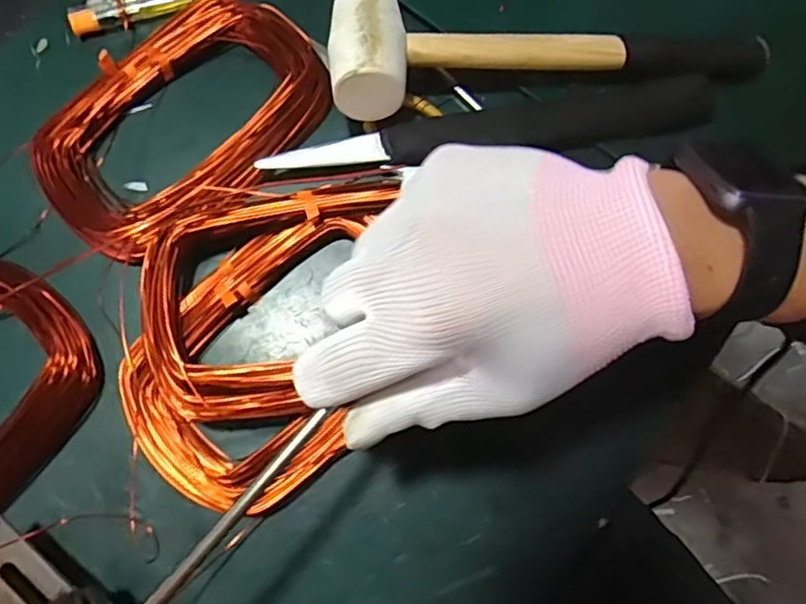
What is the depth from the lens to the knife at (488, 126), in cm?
35.9
